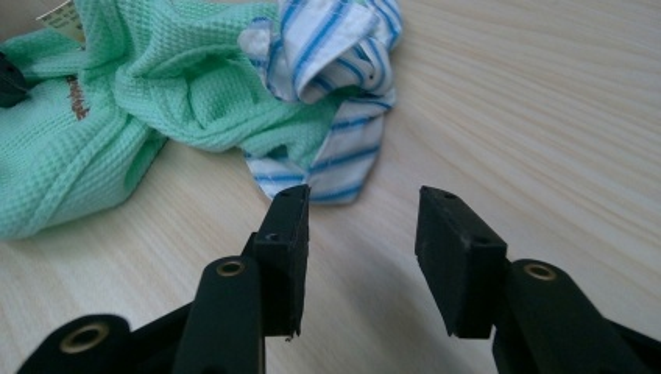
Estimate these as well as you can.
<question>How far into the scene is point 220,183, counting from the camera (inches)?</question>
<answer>about 6.1 inches</answer>
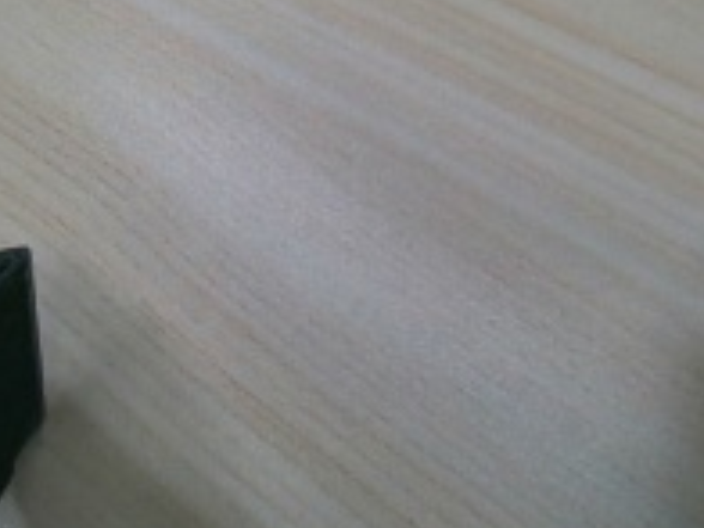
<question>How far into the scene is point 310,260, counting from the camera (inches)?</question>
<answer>about 4.3 inches</answer>
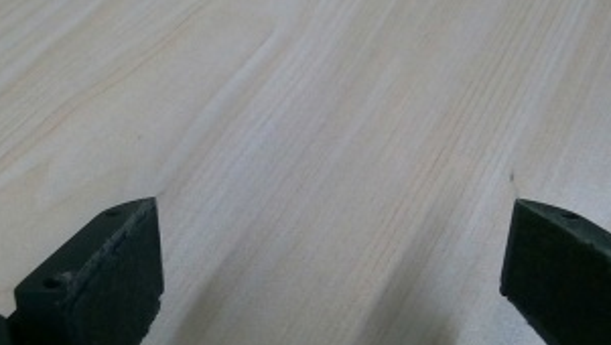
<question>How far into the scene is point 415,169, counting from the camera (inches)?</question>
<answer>about 5.4 inches</answer>
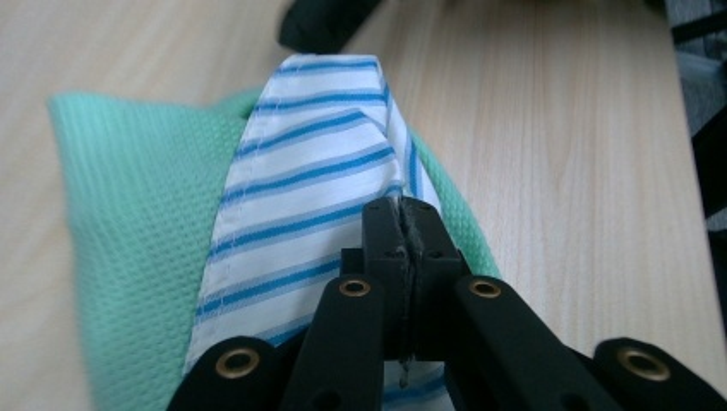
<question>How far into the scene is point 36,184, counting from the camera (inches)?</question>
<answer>about 5.5 inches</answer>
